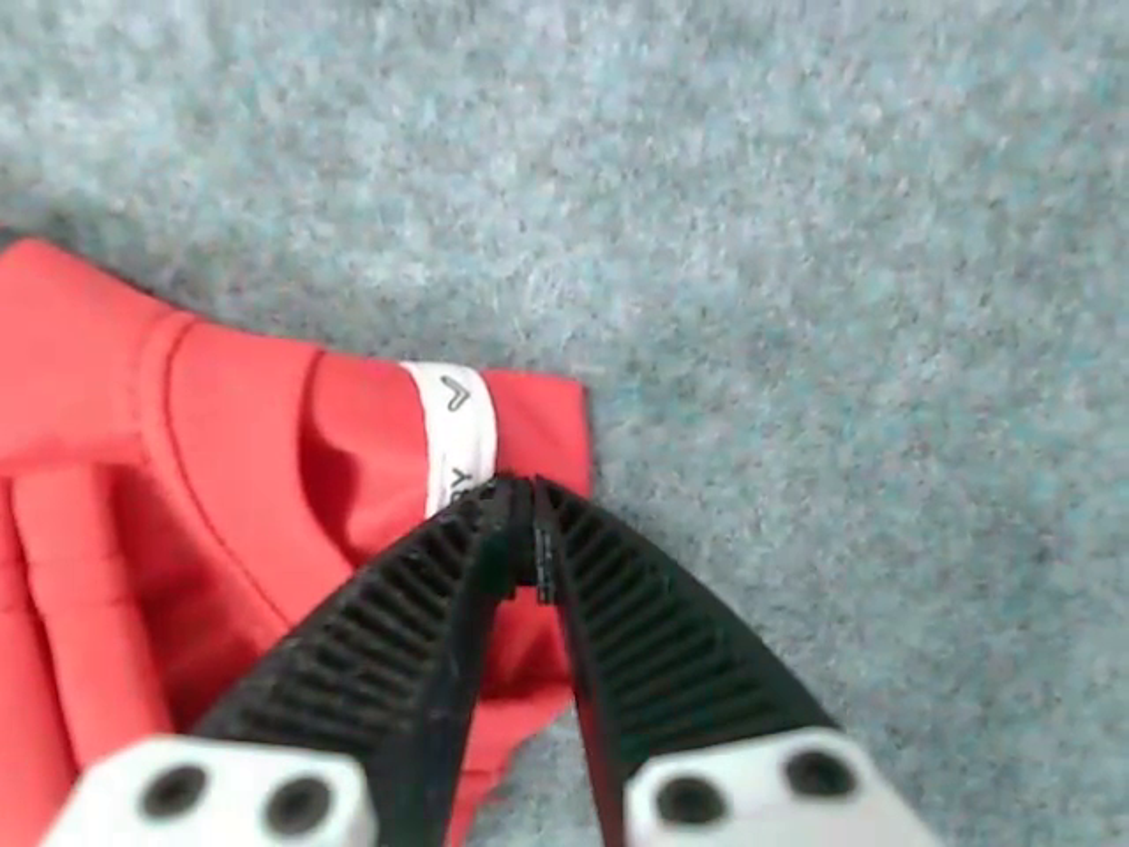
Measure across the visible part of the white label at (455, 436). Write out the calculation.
True size ≈ 2.0 cm
Edge pixels: (443, 362), (464, 490)
Size in pixels = sqrt((464 - 443)^2 + (490 - 362)^2) = 130 px
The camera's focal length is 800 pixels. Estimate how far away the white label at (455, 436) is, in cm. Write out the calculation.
Distance from the camera = focal length * true size / size in pixels = 800 * 2.0 / 130 = 12.3 cm
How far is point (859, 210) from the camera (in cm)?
12.1
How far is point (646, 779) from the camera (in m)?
0.075
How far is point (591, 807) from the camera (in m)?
0.147
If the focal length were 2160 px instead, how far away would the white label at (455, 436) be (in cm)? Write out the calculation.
Distance from the camera = focal length * true size / size in pixels = 2160 * 2.0 / 130 = 33.2 cm
